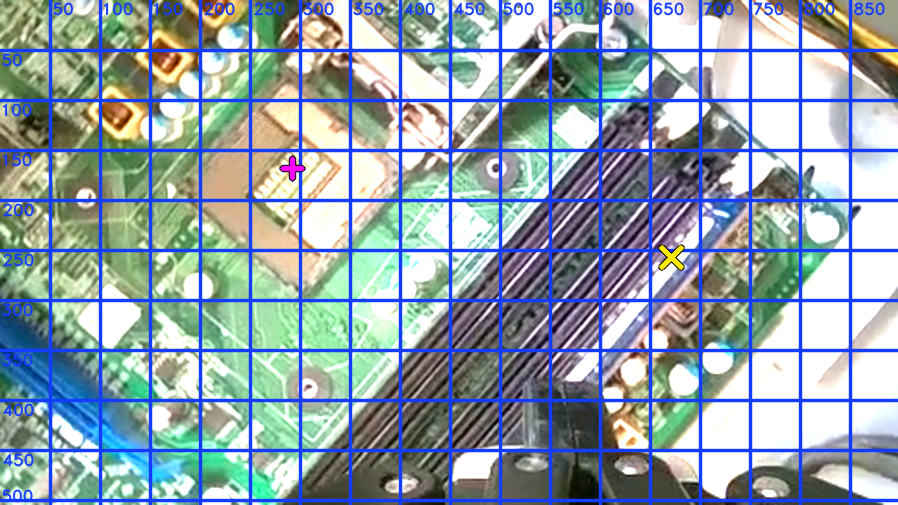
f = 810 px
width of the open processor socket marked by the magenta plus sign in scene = 0.040 m
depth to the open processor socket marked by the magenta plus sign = 0.208 m
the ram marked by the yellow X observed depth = 0.192 m
